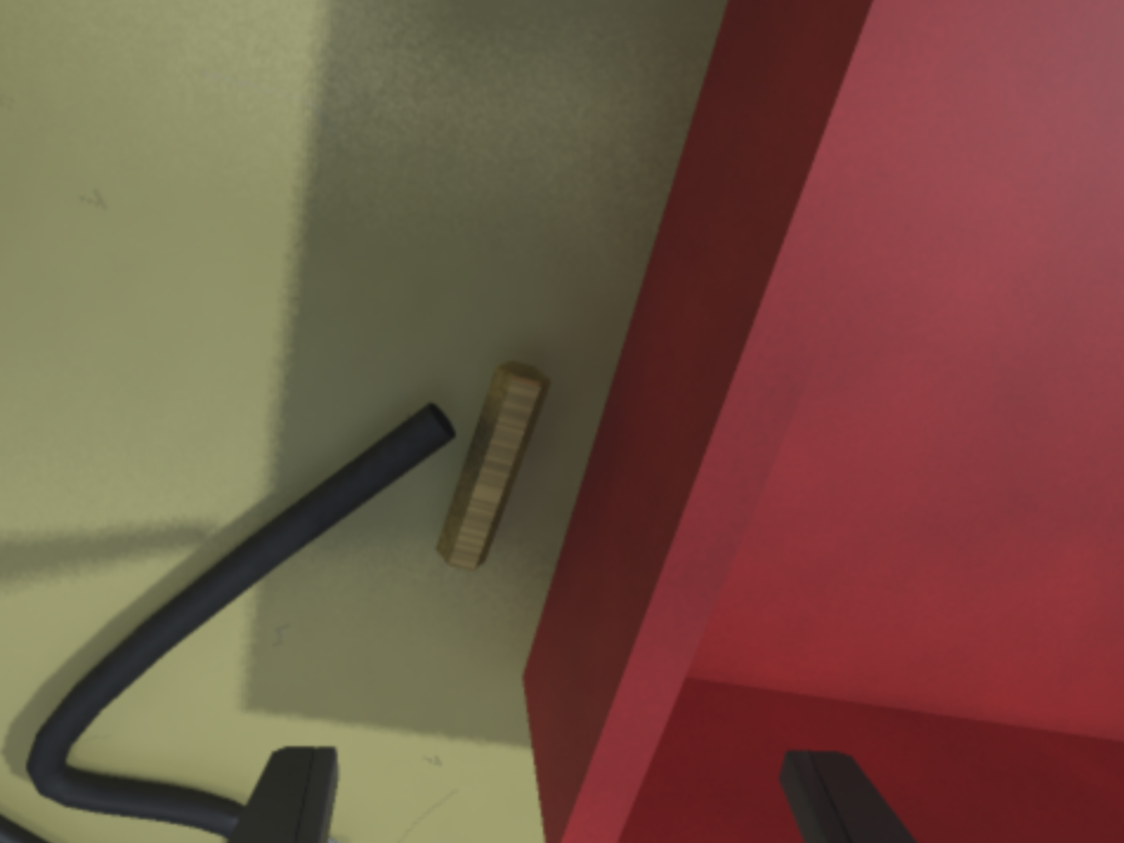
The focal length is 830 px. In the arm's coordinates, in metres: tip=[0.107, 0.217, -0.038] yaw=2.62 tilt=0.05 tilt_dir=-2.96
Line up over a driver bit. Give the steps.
Driver bit: at (492, 464)
Going straight down, the gripper lands at: (512, 486)
Error right in the image ≈ -0.004 m
Error up in the image ≈ 0.008 m
Image right, in the arm's axes = (cos(yaw), sin(yaw)) = (cos(2.62), sin(2.62)) = (-0.867, 0.498)
Image up, in the arm's axes = (-sin(yaw), cos(yaw)) = (-0.498, -0.867)
Move = error right × image right + error up × image up = -0.004 × (-0.867, 0.498) + 0.008 × (-0.498, -0.867) = (-0.001, -0.009) m
New position = tip + move = (0.107, 0.217) + (-0.001, -0.009) = (0.106, 0.208) m
Distance to move = √((-0.001)² + (-0.009)²) = 0.009 m
Lined up before the move (within 0.02 m)? 0.009 < 0.02, so yes
